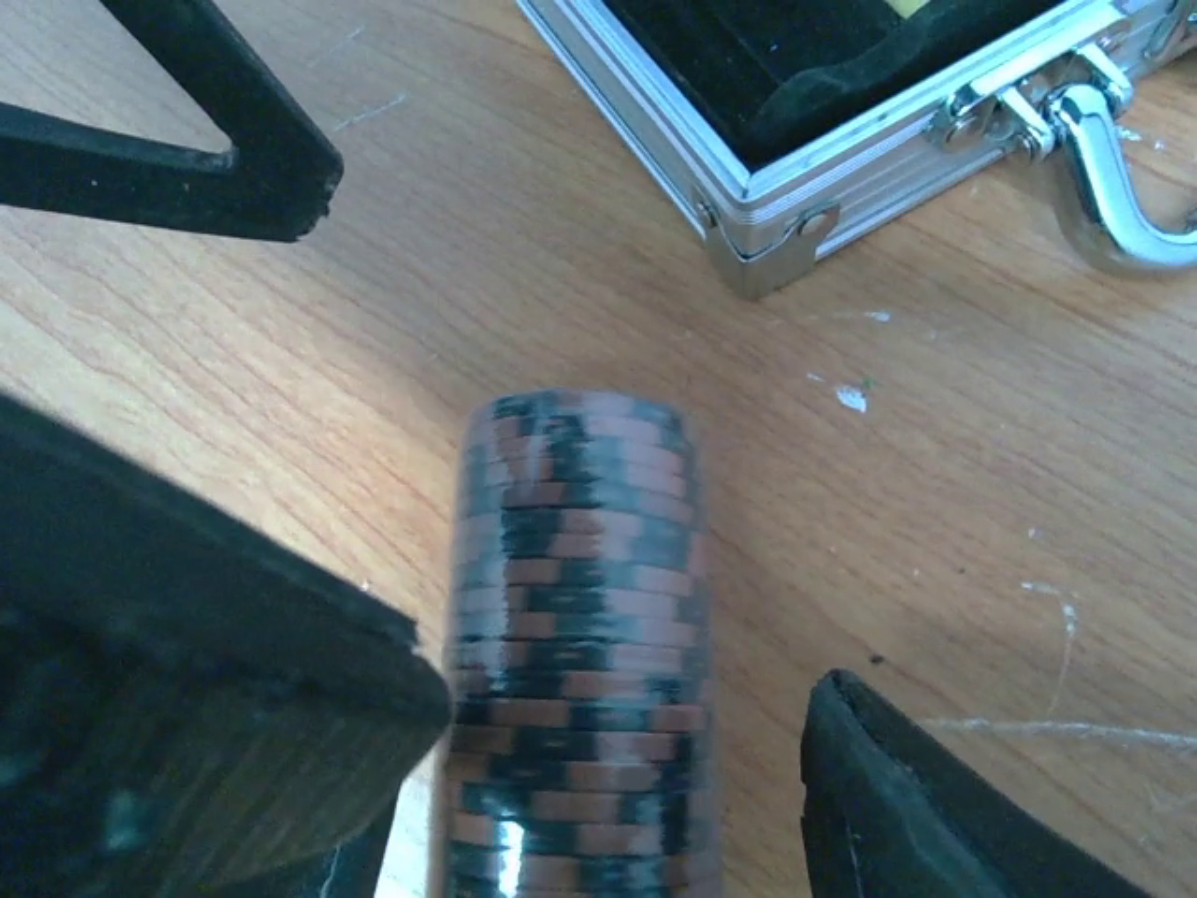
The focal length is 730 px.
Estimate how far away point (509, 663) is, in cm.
9.2
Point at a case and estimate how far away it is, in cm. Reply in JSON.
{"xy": [782, 163], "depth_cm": 11.8}
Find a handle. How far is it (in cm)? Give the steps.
Location: (1098, 210)
Edges: (1044, 109), (1168, 271)
Size in the image = √((1168 − 1044)² + (271 − 109)²) = 204 px
Real size ≈ 3.6 cm
Distance from the camera = focal length × real size / size in the image = 730 × 3.6 / 204 = 12.9 cm
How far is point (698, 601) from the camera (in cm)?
10.3
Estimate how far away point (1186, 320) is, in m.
0.128
